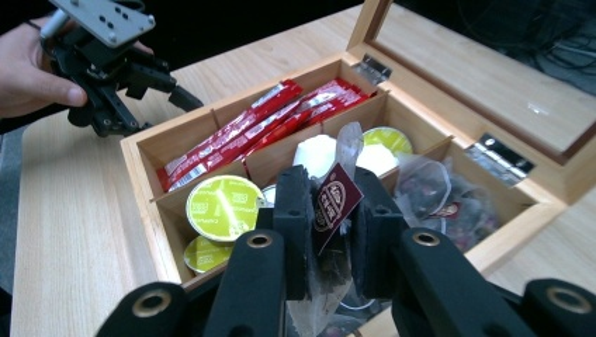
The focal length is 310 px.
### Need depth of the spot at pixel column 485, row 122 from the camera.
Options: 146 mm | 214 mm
214 mm

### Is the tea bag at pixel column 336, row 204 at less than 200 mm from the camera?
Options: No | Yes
Yes

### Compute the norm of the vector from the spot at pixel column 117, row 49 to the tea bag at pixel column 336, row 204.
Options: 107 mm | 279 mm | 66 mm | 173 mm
279 mm

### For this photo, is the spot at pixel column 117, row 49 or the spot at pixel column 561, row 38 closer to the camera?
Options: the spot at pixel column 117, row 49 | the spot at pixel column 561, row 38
the spot at pixel column 117, row 49

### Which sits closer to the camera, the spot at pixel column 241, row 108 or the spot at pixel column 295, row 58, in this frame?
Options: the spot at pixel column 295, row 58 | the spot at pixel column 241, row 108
the spot at pixel column 241, row 108

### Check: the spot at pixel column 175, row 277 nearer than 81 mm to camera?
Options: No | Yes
No

